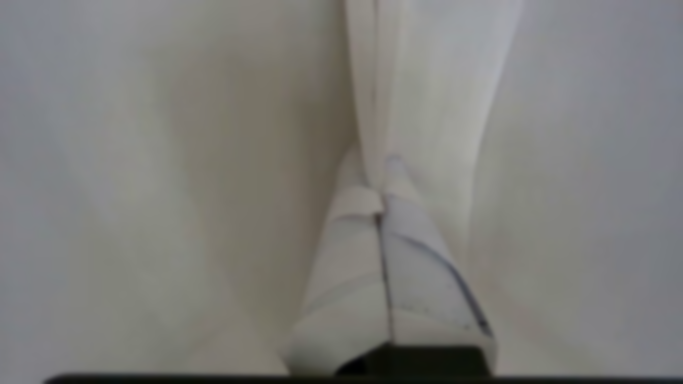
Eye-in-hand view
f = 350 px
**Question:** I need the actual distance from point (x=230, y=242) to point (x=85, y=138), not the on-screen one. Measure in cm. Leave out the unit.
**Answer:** 11

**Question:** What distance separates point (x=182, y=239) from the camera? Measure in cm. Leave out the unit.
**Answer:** 24

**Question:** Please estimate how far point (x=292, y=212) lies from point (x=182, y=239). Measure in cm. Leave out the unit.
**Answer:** 8

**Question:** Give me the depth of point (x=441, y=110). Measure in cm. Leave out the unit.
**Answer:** 21

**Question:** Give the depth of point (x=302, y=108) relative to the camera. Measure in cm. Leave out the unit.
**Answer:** 21

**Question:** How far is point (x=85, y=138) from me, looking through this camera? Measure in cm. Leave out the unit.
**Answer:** 21

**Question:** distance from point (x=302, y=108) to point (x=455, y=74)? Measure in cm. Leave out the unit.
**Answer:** 9

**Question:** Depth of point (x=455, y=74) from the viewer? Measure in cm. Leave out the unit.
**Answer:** 20

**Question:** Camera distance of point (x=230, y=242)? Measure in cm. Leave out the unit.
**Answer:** 24

